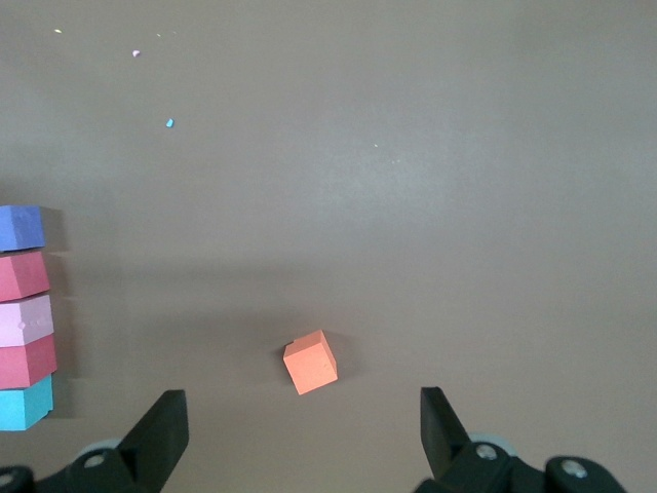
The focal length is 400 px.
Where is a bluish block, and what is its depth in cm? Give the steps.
Location: (22, 228)
Edges: (22, 205), (22, 249)
Apparent size = 249 − 205 = 44 px
Real size ≈ 6.1 cm
Distance = focal length × real size / apparent size = 400 × 6.1 / 44 = 55.5 cm
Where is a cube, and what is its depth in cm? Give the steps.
Location: (309, 358)
Edges: (300, 338), (320, 386)
Apparent size = √((320 − 300)² + (386 − 338)²) = 52 px
Real size ≈ 7.5 cm
Distance = focal length × real size / apparent size = 400 × 7.5 / 52 = 57.7 cm
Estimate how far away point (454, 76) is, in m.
0.586
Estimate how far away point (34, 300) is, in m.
0.565
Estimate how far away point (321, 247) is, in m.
0.605
